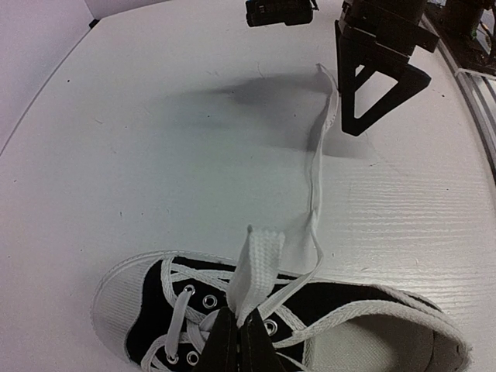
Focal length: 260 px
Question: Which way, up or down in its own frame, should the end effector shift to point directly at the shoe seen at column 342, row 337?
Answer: Down

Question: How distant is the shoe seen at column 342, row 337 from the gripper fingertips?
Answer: About 80 mm

